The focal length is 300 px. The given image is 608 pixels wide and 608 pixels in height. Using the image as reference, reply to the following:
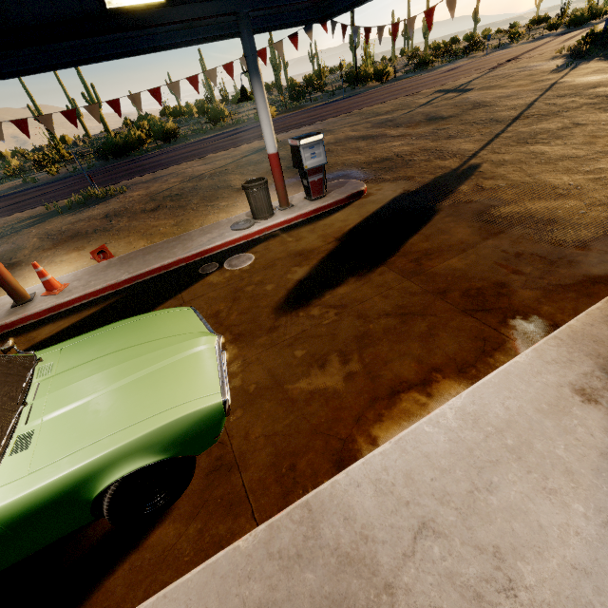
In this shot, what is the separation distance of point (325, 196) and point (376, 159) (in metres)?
3.85

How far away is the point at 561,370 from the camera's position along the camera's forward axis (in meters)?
2.98

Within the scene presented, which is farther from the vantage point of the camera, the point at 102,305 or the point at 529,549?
the point at 102,305

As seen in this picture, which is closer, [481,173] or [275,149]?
[275,149]

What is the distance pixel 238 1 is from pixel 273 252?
4695mm

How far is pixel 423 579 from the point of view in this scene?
1989 millimetres

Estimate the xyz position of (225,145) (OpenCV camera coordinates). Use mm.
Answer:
(-4520, -9122, 17531)

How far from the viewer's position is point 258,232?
7445 mm

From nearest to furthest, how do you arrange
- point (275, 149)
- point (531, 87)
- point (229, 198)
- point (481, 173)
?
point (275, 149)
point (481, 173)
point (229, 198)
point (531, 87)

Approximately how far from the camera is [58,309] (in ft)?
20.5

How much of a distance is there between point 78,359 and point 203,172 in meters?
12.2

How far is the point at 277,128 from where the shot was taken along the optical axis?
1883 cm

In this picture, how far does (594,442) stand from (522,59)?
30.9m

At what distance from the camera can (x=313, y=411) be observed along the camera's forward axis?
3.36m

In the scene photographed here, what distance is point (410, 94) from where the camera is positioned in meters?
20.0

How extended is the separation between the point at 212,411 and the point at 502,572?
2310mm

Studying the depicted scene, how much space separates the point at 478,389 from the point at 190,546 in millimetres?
2950

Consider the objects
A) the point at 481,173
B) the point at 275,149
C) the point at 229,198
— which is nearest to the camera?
the point at 275,149

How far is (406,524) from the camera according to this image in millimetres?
2232

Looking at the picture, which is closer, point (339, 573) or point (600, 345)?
point (339, 573)

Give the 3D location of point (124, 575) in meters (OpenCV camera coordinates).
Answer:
(-1.46, 2.20, 2.47)

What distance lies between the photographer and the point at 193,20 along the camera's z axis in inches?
225

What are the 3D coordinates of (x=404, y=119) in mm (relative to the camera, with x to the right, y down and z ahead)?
(4770, -8794, 14469)
